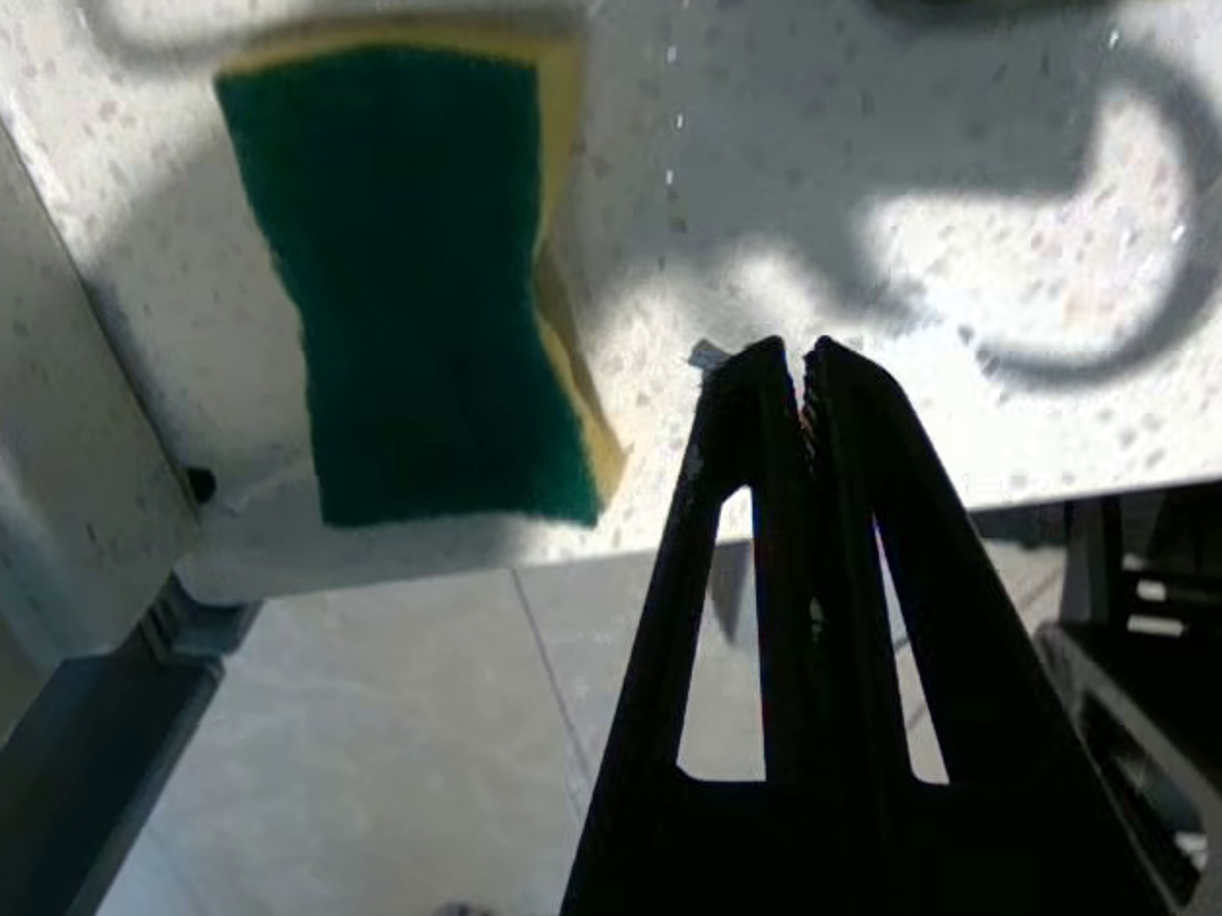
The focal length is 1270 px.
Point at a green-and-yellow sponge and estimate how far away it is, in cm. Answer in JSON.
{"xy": [427, 273], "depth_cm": 22.6}
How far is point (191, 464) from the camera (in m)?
0.28
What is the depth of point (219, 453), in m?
0.28
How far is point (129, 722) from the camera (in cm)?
34.5
